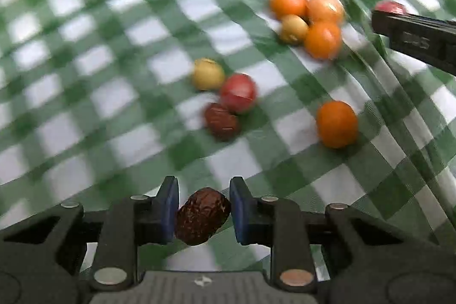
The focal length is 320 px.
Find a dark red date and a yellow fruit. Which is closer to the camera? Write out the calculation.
Dark red date: at (203, 220), depth: about 13.5 cm
Yellow fruit: at (207, 74), depth: about 26.6 cm
Depths: 13.5 < 26.6
Closer: dark red date
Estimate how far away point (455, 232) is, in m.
0.17
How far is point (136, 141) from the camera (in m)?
0.25
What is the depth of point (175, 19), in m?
0.32
